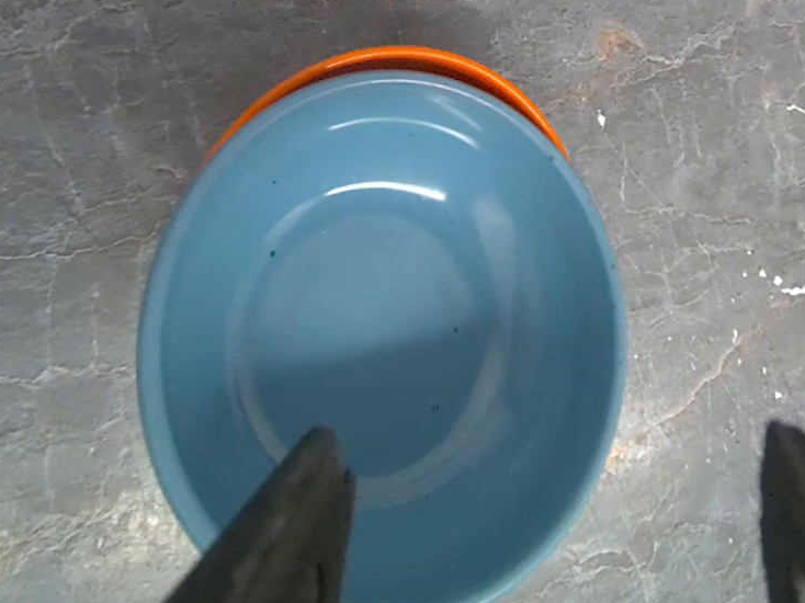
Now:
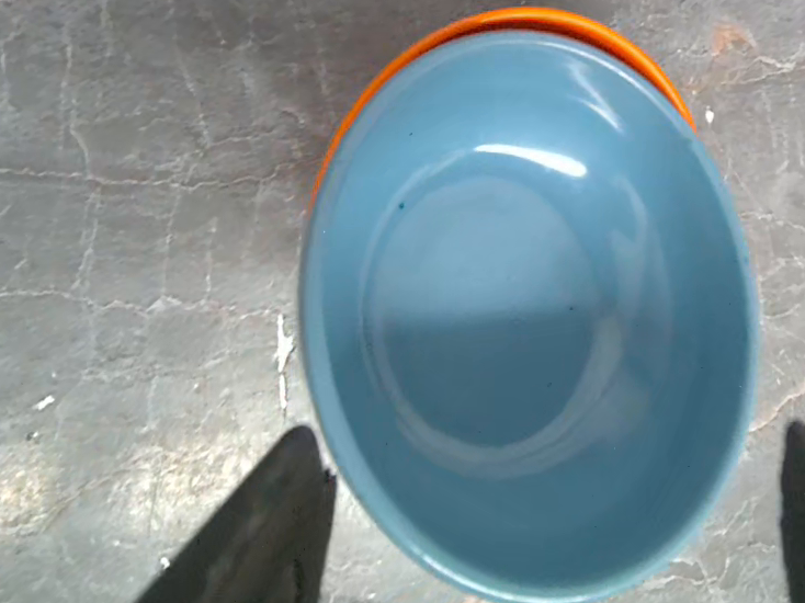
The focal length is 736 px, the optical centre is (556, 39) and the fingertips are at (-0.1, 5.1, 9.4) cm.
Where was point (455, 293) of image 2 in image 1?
[334, 331]
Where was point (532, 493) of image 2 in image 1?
[414, 517]
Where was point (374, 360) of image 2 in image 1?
[244, 411]
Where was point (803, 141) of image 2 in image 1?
[698, 133]
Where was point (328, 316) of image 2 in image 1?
[170, 381]
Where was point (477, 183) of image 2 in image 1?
[352, 221]
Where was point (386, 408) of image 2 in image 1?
[259, 456]
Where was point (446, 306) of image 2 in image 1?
[325, 345]
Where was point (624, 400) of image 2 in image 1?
[508, 410]
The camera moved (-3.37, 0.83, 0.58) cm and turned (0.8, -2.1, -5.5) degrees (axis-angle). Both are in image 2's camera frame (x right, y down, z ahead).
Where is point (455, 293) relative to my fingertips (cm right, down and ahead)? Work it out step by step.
Same point in image 1: (334, 331)
Lens distortion: small
Corrected for the turn = (334, 331) rotated by (-0.8, 2.1, 5.5) degrees = (335, 318)
Parallax in x = 335 - 455 = -120 px
Pixels from centre = 335 - 556 = -221 px
Depth = (focal length · move right - pixels from centre · move ahead) / parallax = (736 · (-3.37) - (-221) · 0.58) / (-120) = (-2480.32 - (-128.18)) / (-120) = -2352.14 / (-120) = 19.6 cm
Right of the camera ≈ -2.7 cm
Down from the camera ≈ 6.3 cm
Offset = (right, down, depth) - fingertips = (-2.7, 6.3, 19.6) - (-0.1, 5.1, 9.4) = (-2.6, 1.2, 10.2) cm
Would closing now pinch that exact spot? no
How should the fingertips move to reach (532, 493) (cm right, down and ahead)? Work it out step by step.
Same point in image 1: (414, 517)
Lens distortion: small
Corrected for the turn = (414, 517) rotated by (-0.8, 2.1, 5.5) degrees = (395, 513)
Parallax in x = 395 - 532 = -137 px
Pixels from centre = 395 - 556 = -161 px
Depth = (focal length · move right - pixels from centre · move ahead) / parallax = (736 · (-3.37) - (-161) · 0.58) / (-137) = (-2480.32 - (-93.38)) / (-137) = -2386.94 / (-137) = 17.4 cm
Right of the camera ≈ -0.6 cm
Down from the camera ≈ 10.0 cm
Offset = (right, down, depth) - fingertips = (-0.6, 10.0, 17.4) - (-0.1, 5.1, 9.4) = (-0.5, 4.9, 8.0) cm
Would closing now pinch that exact spot? no
